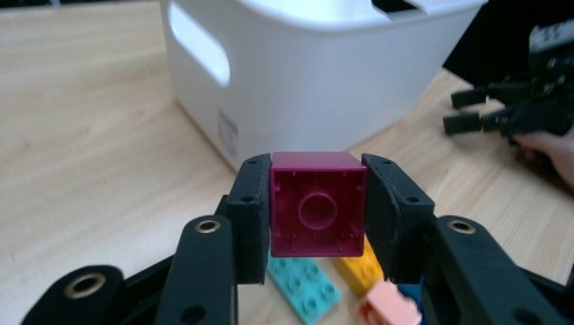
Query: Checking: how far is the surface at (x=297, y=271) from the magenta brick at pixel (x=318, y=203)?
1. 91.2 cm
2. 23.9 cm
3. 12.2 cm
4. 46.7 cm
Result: 3
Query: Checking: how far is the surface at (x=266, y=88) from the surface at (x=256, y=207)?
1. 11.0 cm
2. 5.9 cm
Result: 1
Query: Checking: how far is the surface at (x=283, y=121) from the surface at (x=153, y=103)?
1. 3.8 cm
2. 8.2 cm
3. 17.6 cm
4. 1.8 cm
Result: 3
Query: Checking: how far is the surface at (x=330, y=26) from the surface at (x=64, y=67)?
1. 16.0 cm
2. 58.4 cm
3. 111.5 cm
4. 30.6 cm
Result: 4
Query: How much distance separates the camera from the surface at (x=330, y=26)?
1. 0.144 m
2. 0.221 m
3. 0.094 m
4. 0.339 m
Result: 1
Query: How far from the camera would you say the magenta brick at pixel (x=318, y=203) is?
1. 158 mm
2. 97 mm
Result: 2
